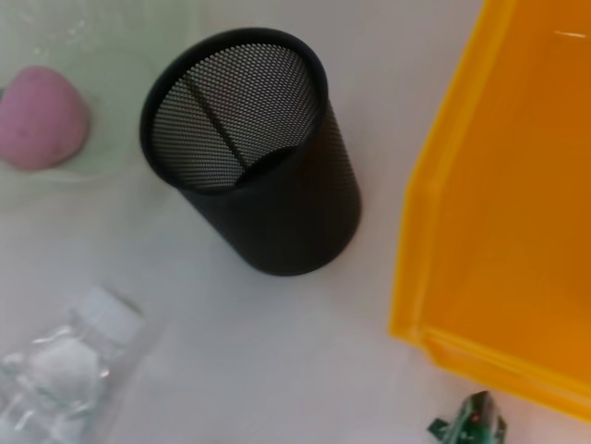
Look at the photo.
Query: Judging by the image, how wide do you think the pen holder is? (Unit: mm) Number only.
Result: 76
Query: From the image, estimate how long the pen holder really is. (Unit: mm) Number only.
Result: 124
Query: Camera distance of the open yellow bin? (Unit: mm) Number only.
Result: 293
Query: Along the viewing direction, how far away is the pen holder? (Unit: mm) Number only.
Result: 216
